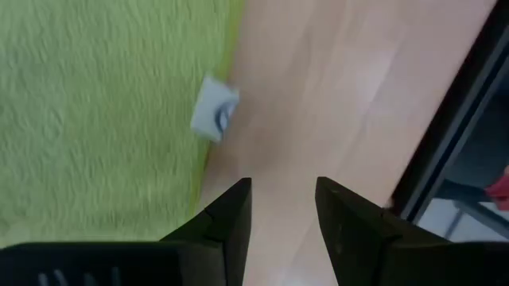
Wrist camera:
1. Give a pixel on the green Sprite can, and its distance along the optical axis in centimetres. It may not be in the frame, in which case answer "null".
null
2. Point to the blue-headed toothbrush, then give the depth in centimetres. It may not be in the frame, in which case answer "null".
null
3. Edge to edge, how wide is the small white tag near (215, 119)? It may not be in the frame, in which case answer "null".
1.5 centimeters
